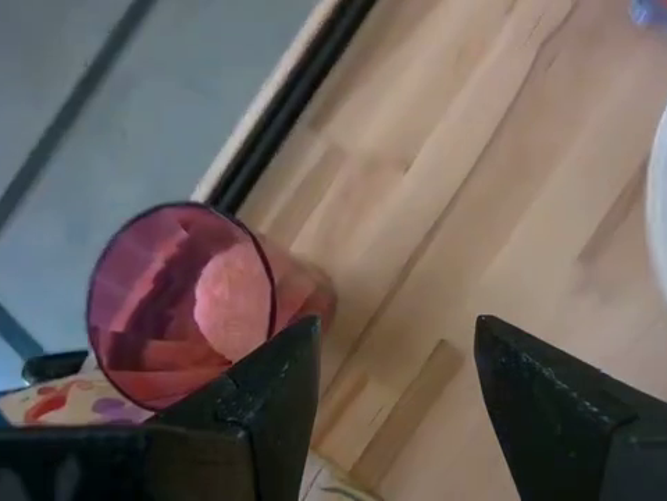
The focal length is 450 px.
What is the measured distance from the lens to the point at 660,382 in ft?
0.900

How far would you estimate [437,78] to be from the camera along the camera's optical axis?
33.2 cm

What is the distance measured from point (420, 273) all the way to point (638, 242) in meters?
0.146

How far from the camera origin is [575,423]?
0.063 m

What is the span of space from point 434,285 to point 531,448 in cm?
24.5

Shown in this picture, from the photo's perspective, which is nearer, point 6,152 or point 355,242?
point 355,242

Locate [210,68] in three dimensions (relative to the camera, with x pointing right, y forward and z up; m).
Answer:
(-0.341, 1.273, 0.505)

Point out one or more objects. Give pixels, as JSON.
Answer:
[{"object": "pink cup", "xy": [188, 306]}]

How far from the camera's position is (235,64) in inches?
49.26

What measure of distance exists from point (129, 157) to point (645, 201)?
1.314 metres

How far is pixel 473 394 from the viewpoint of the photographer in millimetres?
304

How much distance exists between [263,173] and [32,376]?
23.7cm

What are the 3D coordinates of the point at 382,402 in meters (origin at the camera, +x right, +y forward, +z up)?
(0.036, 0.320, -0.109)

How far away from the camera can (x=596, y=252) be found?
0.957ft

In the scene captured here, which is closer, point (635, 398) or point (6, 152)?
point (635, 398)

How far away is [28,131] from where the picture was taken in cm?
141.8

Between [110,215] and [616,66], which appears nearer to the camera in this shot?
[616,66]

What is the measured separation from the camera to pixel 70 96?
1.391m
